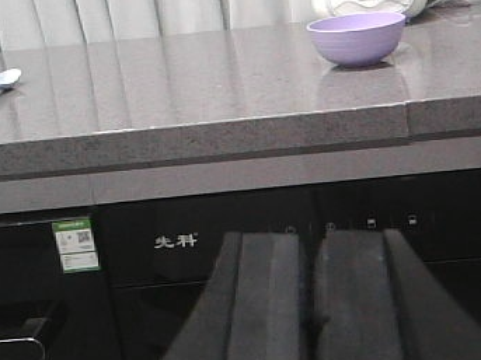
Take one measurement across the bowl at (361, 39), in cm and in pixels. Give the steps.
True size ≈ 11.4 cm
Edges: (313, 43), (399, 36)
Size in the image = sqrt((399 - 313)^2 + (43 - 36)^2) = 86 px
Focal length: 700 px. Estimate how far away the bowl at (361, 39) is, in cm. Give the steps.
Depth = focal length * true size / size in the image = 700 * 11.4 / 86 = 92.8 cm
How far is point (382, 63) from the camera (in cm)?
93.7
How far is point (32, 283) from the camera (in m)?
0.830
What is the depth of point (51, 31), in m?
1.407
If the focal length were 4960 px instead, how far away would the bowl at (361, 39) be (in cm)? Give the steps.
Depth = focal length * true size / size in the image = 4960 * 11.4 / 86 = 657.5 cm
